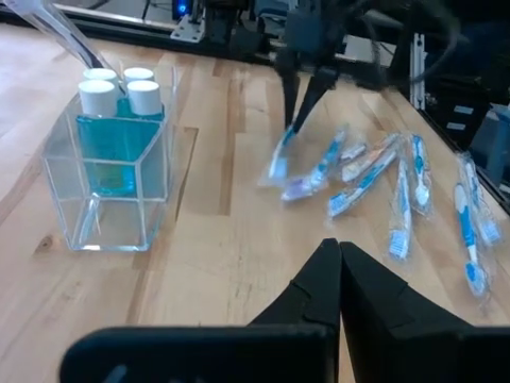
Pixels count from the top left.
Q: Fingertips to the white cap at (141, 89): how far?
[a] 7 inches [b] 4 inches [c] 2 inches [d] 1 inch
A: [a] 7 inches
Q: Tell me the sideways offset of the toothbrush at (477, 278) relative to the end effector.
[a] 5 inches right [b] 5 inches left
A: [a] 5 inches right
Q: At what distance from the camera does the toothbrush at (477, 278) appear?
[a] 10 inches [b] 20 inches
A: [a] 10 inches
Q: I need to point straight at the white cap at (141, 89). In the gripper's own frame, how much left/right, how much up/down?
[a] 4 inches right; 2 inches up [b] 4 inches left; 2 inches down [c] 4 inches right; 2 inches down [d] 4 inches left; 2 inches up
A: [d] 4 inches left; 2 inches up
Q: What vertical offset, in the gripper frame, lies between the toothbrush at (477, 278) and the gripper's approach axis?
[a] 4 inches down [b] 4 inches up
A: [a] 4 inches down
